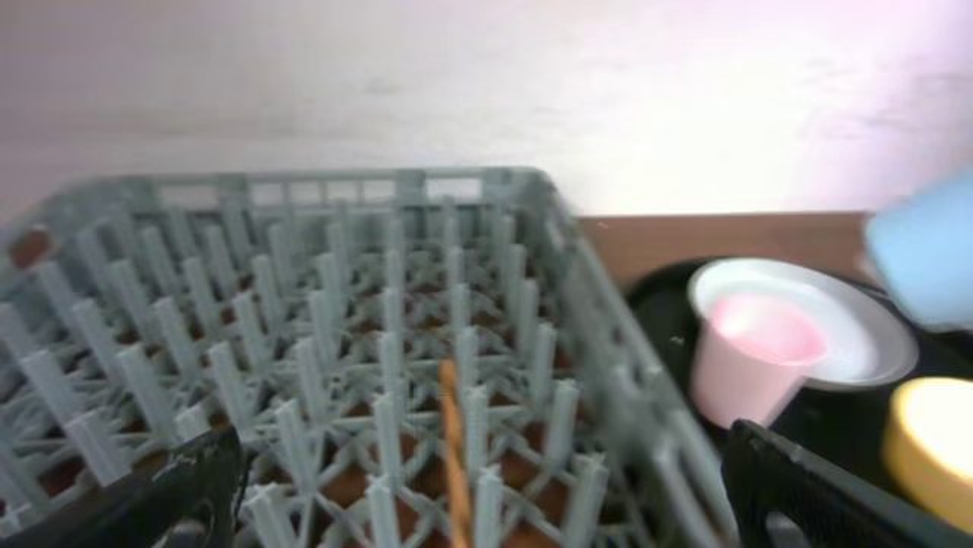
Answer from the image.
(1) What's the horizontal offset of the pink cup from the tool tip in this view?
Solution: Right by 17.1 cm.
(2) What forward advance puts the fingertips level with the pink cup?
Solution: Approximately 20.4 cm.
